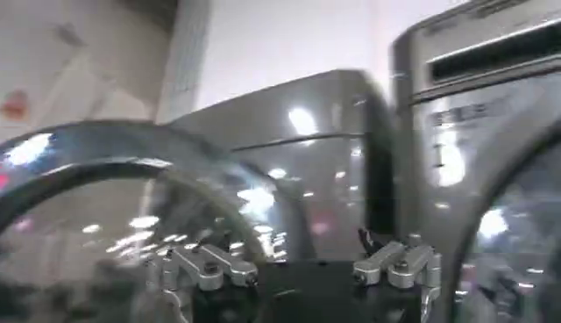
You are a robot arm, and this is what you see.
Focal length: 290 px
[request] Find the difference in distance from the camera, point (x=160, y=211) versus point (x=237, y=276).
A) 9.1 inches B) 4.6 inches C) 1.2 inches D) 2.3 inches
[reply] B
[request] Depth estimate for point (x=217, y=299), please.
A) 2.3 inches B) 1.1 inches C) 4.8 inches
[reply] C
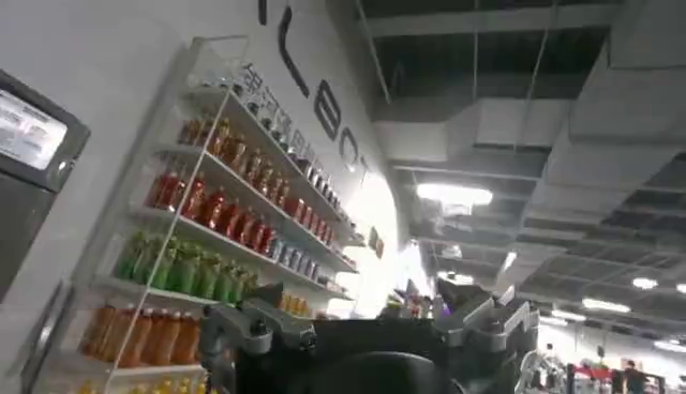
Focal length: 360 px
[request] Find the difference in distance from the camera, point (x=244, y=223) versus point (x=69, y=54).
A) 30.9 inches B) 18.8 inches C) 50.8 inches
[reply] A
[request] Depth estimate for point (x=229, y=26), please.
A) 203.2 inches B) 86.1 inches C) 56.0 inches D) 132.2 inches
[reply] B
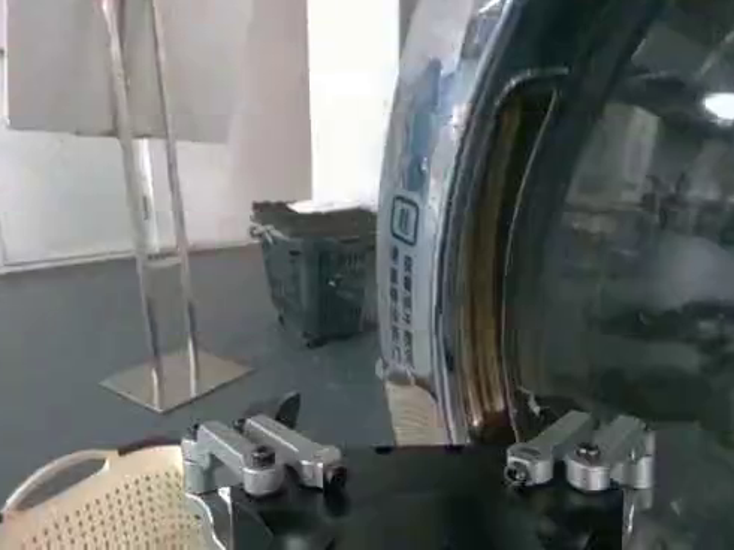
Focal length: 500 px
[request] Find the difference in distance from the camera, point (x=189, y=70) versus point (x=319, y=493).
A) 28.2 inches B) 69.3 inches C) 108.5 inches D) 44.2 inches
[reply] D
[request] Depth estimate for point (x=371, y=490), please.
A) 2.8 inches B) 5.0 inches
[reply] B
